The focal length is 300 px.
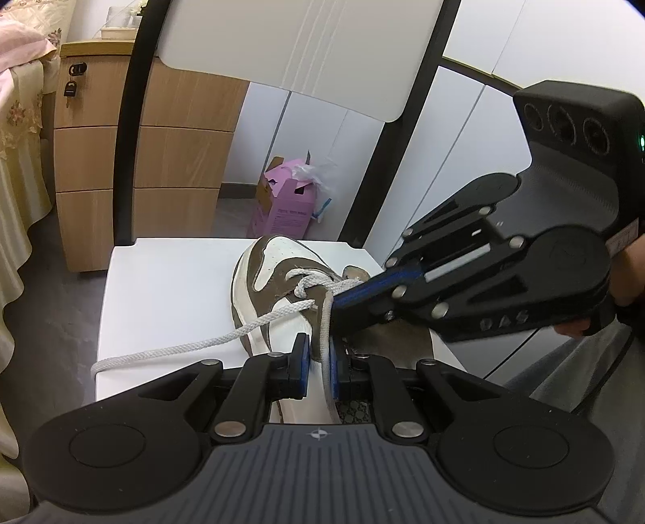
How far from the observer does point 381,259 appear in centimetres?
72.6

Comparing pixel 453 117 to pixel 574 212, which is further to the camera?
pixel 453 117

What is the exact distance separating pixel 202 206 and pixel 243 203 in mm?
541

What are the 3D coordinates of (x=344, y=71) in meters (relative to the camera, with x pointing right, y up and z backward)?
(0.029, 0.218, -0.279)

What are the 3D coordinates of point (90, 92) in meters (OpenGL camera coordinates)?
(-0.419, 0.327, -0.362)

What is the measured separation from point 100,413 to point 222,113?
2.073ft

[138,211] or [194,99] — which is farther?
[138,211]

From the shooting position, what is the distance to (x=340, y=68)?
0.275m

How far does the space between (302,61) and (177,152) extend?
0.416 m

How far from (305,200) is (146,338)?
69.3 centimetres

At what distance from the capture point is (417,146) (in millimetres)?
601

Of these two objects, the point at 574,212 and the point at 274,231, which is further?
the point at 274,231

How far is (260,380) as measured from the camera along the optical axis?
0.279 ft

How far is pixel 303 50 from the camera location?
24.8cm

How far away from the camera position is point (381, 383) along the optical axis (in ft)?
0.277

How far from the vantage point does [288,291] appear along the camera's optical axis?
0.207m

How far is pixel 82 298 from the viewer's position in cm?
60.0

